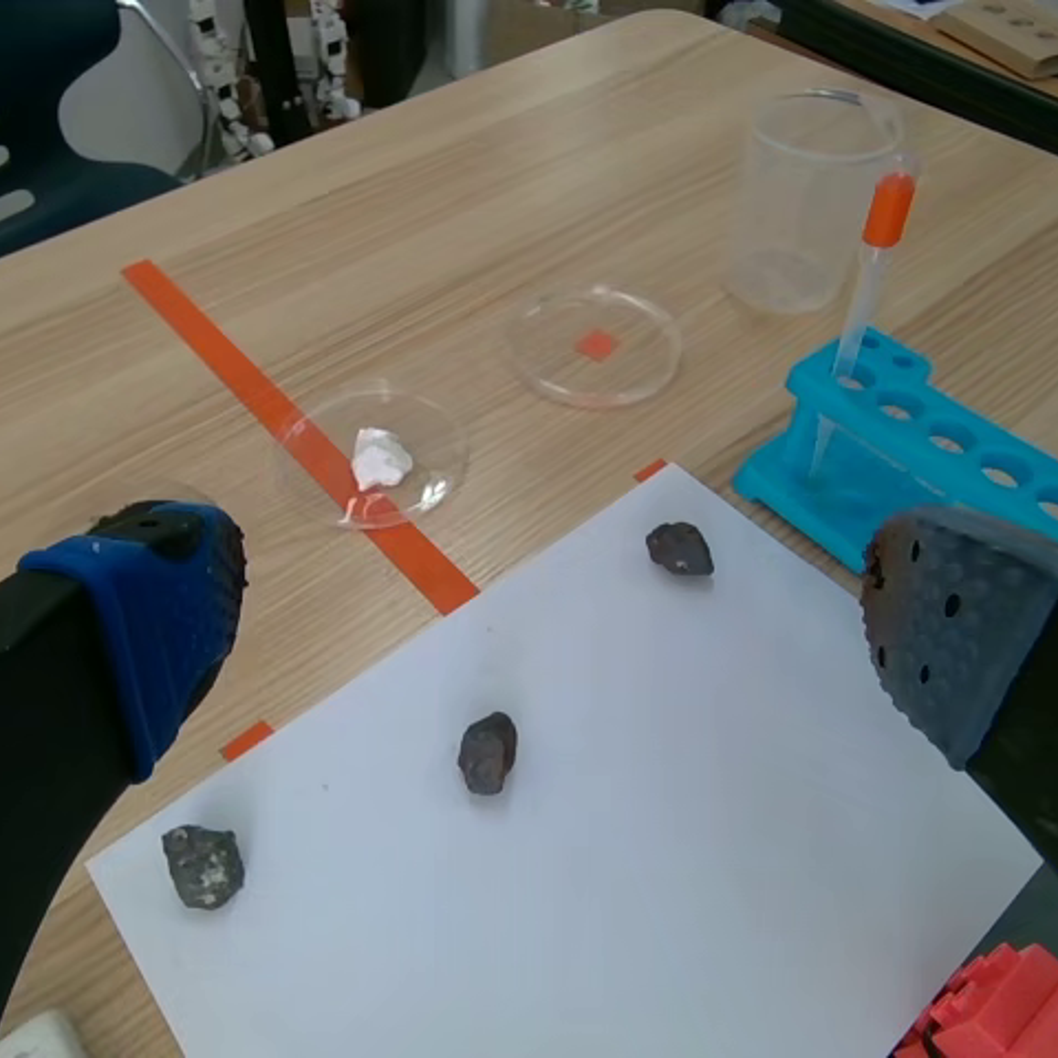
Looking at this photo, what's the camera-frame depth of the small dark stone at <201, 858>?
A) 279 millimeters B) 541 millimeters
A
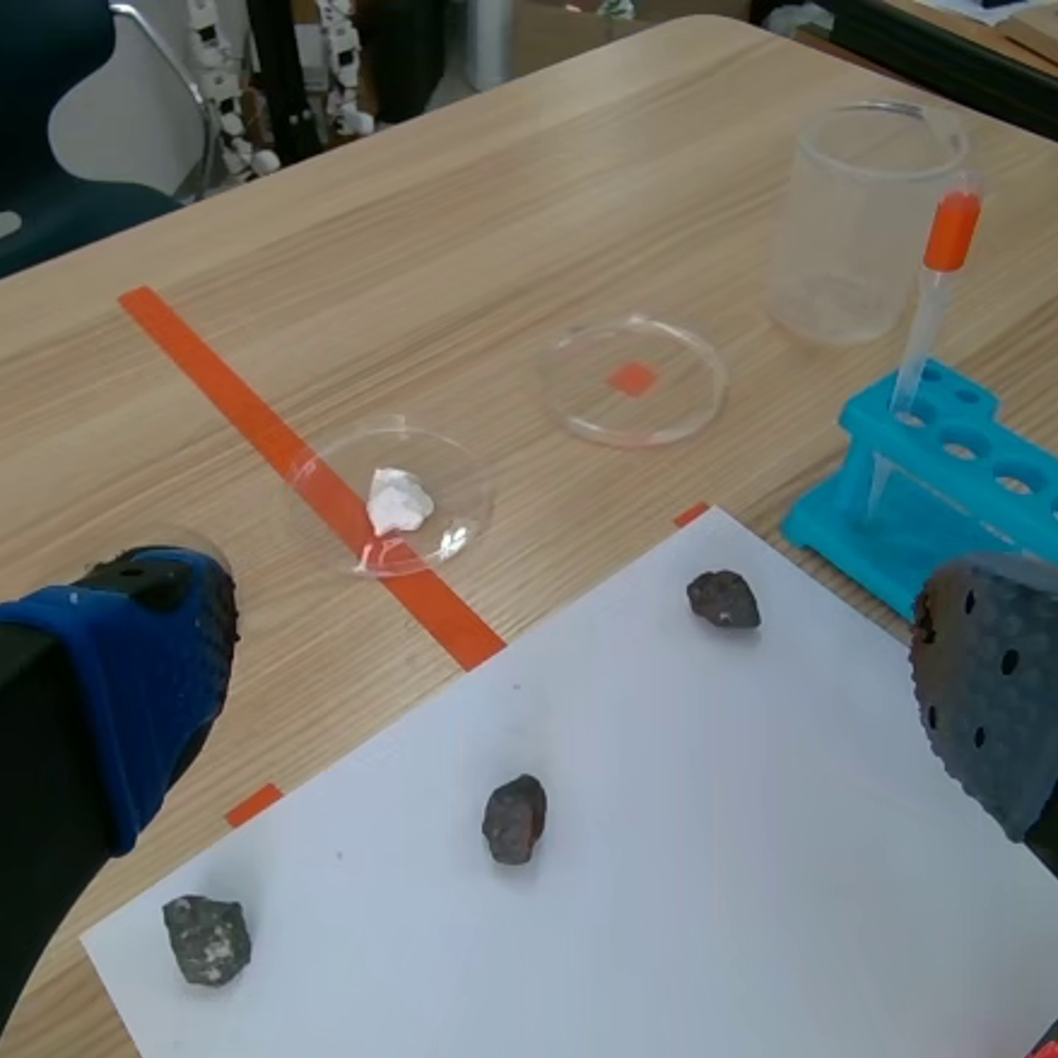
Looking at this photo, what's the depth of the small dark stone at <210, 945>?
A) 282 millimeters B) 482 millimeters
A
